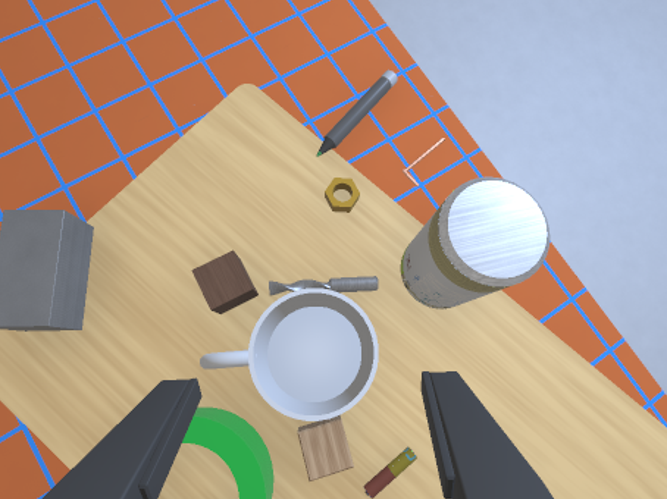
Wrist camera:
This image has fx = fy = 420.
Laterally, the block seen at x=225, y=282 lies away from the gripper tips by 8.3 centimetres to the left.
The gap between the jaw tips and the drill bit seen at x=332, y=283 is about 25.1 centimetres.
Along where the gripper points, the separation between its tips and the nut seen at x=341, y=185 is 28.5 centimetres.
Taken left-right from the claw, the can seen at x=476, y=244 is located 7.9 centimetres to the right.
Compared with the jaws, the battery seen at x=390, y=473 is off to the right.
The Euclidean distance from the gripper fingertips to the mug seen at x=309, y=354 is 25.1 centimetres.
